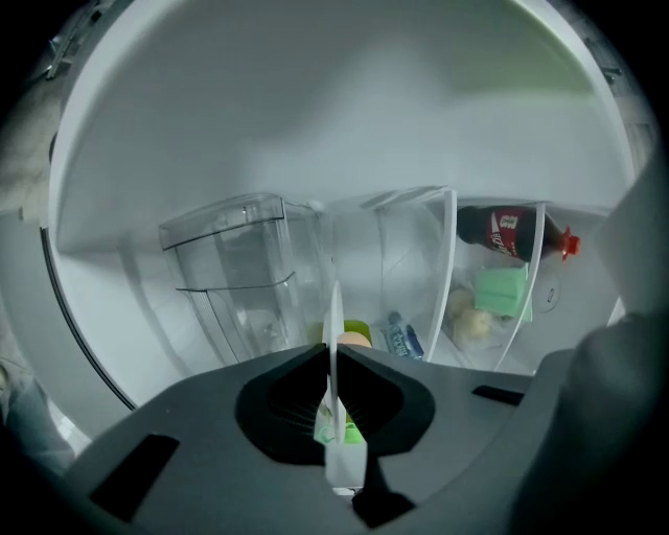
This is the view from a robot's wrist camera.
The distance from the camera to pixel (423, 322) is 0.487 metres.
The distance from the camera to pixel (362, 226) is 0.412 metres.
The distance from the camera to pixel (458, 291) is 0.403 metres.
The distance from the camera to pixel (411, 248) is 0.422 metres.
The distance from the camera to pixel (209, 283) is 0.132 metres.
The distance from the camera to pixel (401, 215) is 0.395 metres.
